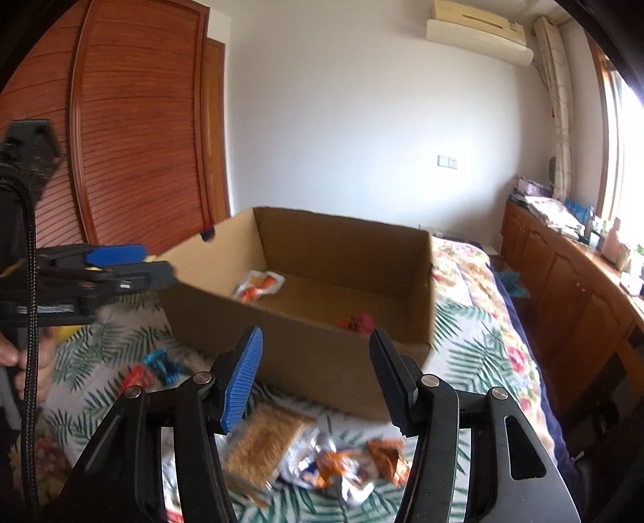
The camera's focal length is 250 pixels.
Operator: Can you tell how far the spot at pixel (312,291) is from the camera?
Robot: 408 mm.
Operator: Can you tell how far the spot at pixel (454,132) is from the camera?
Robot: 1452 mm.
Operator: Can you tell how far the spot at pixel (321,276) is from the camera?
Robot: 426 mm.
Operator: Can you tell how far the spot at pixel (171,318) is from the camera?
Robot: 269 mm.
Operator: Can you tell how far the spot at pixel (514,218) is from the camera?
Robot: 1402 mm.
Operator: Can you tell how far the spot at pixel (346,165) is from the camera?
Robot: 1836 mm.
